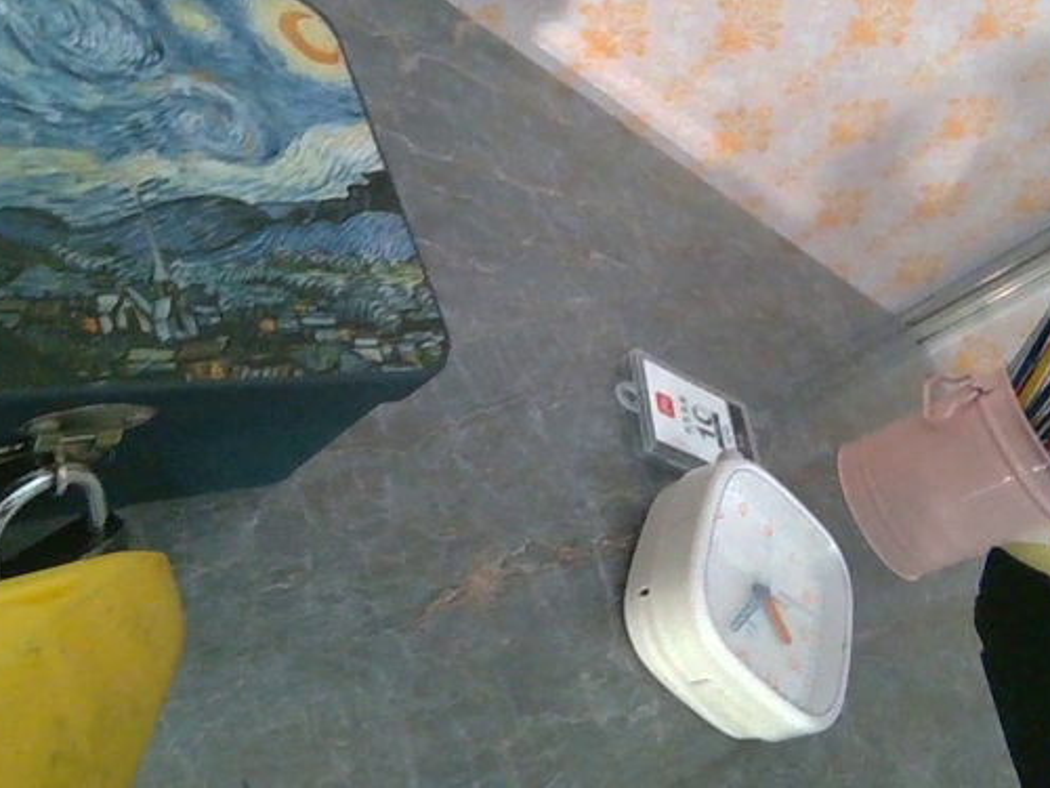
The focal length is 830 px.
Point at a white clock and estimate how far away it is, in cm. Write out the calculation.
Position in the image: (738, 597)
Edges: (739, 459), (739, 736)
Apparent span = 736 - 459 = 277 px
Physical span ≈ 10.2 cm
Depth = focal length · physical span / apparent span = 830 · 10.2 / 277 = 30.6 cm
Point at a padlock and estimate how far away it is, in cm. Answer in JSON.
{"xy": [95, 534], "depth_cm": 17.4}
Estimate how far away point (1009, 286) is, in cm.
79.0
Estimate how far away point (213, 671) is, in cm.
20.3
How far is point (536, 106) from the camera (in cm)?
49.6
